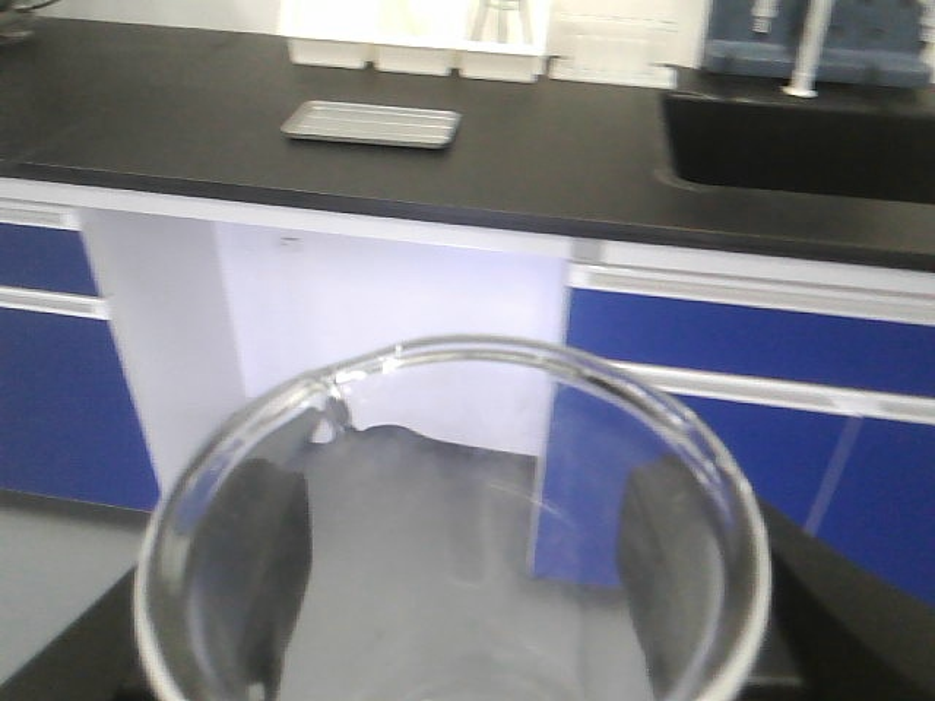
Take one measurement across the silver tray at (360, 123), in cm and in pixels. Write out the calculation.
True size ≈ 25.0 cm
Edge pixels: (289, 118), (456, 131)
Apparent size = √((456 − 289)² + (131 − 118)²) = 168 px
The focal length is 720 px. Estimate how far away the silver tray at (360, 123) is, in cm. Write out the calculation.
Depth = focal length × true size / apparent size = 720 × 25.0 / 168 = 107.1 cm
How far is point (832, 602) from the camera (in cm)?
7.6
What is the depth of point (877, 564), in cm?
107.3
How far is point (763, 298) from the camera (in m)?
0.87
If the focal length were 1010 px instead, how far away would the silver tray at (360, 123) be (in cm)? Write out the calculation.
Depth = focal length × true size / apparent size = 1010 × 25.0 / 168 = 150.3 cm
